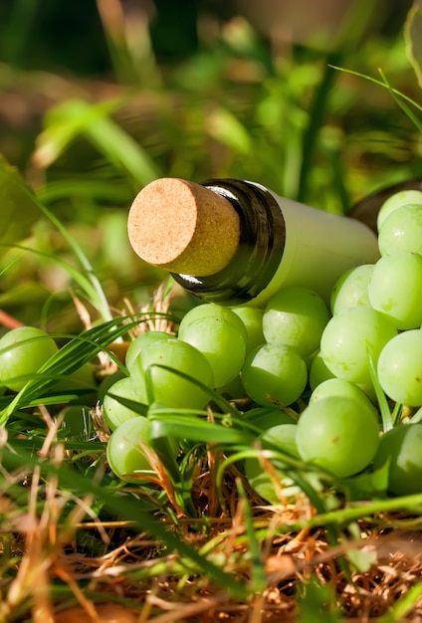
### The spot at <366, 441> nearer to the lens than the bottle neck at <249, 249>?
yes

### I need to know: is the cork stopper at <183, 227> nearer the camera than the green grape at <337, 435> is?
no

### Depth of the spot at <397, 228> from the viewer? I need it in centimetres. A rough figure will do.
27 cm

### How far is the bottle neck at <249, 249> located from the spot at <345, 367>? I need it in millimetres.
44 mm

